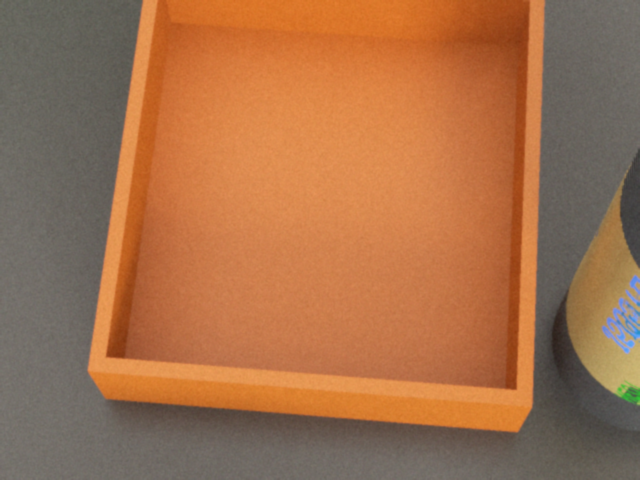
In three-dimensional space, how far apart are the tray at column 328, row 211 and the spot at column 190, row 66?
a: 5 cm
b: 10 cm
b
Estimate the camera's range to the spot at column 614, row 417.
a: 35 cm
b: 14 cm
c: 22 cm
d: 56 cm
d
How far away from the viewer does the tray at column 328, row 211 sit?
a: 60 cm
b: 15 cm
c: 30 cm
a
Which one's nearer, the spot at column 64, row 138 or the spot at column 579, row 272?
a: the spot at column 579, row 272
b: the spot at column 64, row 138
a
Quick sanity check: the spot at column 623, row 129 more than 30 cm out from the camera?
a: No
b: Yes
b
